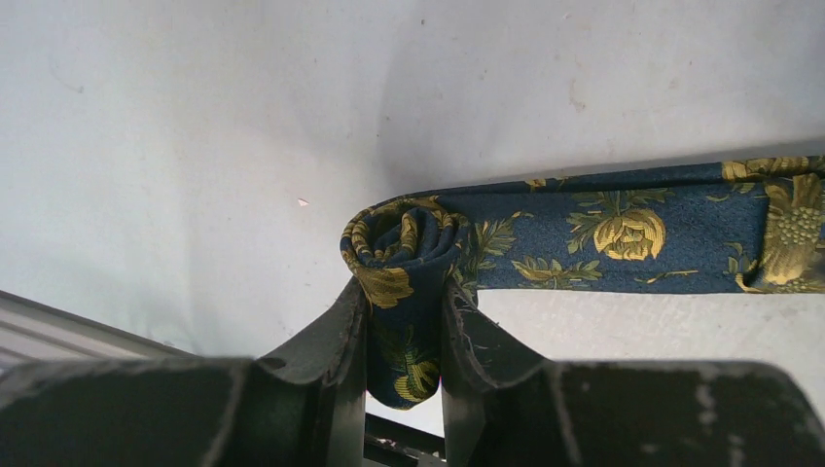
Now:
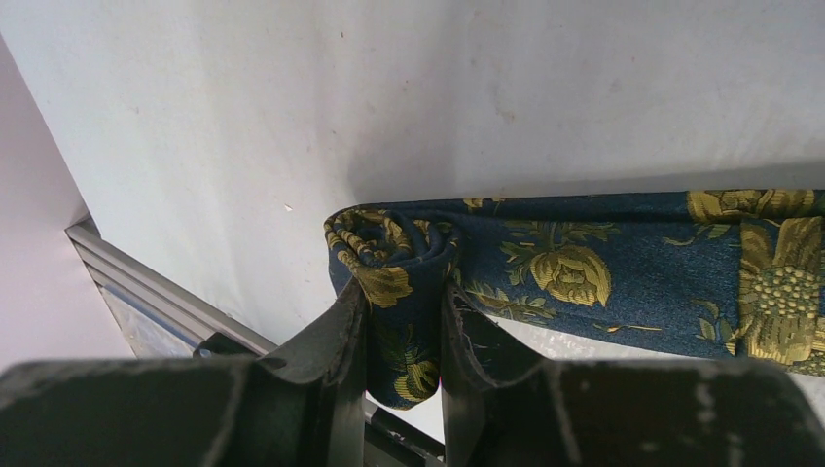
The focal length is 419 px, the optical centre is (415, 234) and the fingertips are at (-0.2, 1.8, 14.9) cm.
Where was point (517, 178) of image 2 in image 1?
[577, 160]
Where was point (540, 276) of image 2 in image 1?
[601, 240]
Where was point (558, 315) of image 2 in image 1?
[604, 276]
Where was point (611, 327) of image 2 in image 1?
[651, 278]
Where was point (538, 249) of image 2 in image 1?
[604, 215]
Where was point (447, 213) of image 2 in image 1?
[505, 195]
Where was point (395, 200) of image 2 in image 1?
[449, 186]
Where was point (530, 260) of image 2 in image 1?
[595, 226]
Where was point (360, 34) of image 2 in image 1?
[443, 23]
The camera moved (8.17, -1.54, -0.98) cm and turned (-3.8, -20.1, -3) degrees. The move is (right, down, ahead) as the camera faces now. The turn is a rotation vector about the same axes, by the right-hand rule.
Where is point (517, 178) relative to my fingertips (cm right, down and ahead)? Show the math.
Match in image 1: (577, 160)
Lens distortion: small
With the camera's turn undone = (577, 160) rotated by (3.8, 20.1, 3) degrees = (793, 124)
Disparity in x = 793 − 517 = 276 px
Pixels from centre = 793 − 415 = 378 px
Depth = (focal length × move right − pixels from centre × move ahead) ÷ disparity = (419 × 8.17 − 378 × (-0.98)) ÷ 276 = (3423.23 − (-370.44)) ÷ 276 = 3793.67 ÷ 276 = 13.7 cm
Right of the camera = (x − centre x) × depth ÷ focal length = (517 − 415) × 13.7 ÷ 419 = 3.3 cm
Down from the camera = (y − centre y) × depth ÷ focal length = (178 − 234) × 13.7 ÷ 419 = -1.8 cm
From the fingertips = (right, down, depth) − fingertips = (3.3, -1.8, 13.7) − (-0.2, 1.8, 14.9) = (3.5, -3.6, -1.2) cm
Between the fingers? no
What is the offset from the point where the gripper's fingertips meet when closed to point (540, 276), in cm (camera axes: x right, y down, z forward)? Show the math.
Match in image 1: (601, 240)
Lens distortion: small
With the camera's turn undone = (601, 240) rotated by (3.8, 20.1, 3) degrees = (820, 227)
Disparity in x = 820 − 540 = 280 px
Pixels from centre = 820 − 415 = 405 px
Depth = (focal length × move right − pixels from centre × move ahead) ÷ disparity = (419 × 8.17 − 405 × (-0.98)) ÷ 280 = (3423.23 − (-396.9)) ÷ 280 = 3820.13 ÷ 280 = 13.6 cm
Right of the camera = (x − centre x) × depth ÷ focal length = (540 − 415) × 13.6 ÷ 419 = 4.1 cm
Down from the camera = (y − centre y) × depth ÷ focal length = (276 − 234) × 13.6 ÷ 419 = 1.4 cm
From the fingertips = (right, down, depth) − fingertips = (4.1, 1.4, 13.6) − (-0.2, 1.8, 14.9) = (4.3, -0.4, -1.3) cm
Between the fingers? maybe
